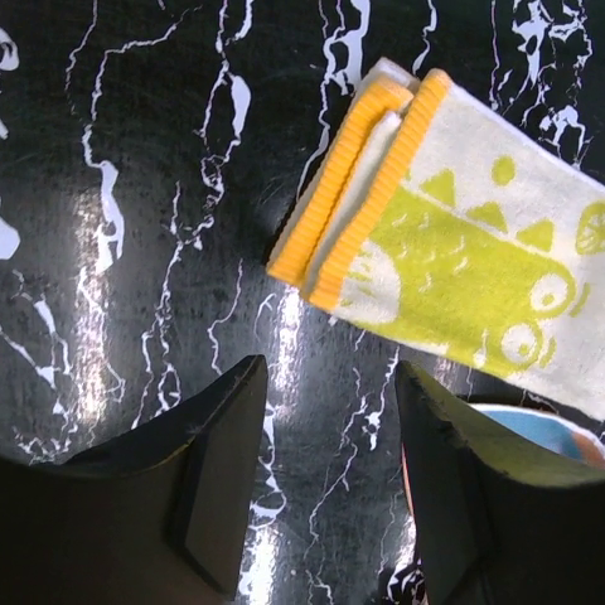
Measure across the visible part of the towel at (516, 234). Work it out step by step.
Physical size ≈ 12.8 cm
Edges: (440, 354), (562, 162)
Size in pixels = √((562 - 440)² + (354 - 162)²) = 227 px
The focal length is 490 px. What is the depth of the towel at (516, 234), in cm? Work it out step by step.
Distance from the camera = focal length · physical size / size in pixels = 490 · 12.8 / 227 = 27.6 cm
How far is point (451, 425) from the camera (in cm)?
9.2
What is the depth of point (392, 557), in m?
0.34
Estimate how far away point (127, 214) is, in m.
0.24
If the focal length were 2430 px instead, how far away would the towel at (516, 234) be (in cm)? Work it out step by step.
Distance from the camera = focal length · physical size / size in pixels = 2430 · 12.8 / 227 = 137.0 cm
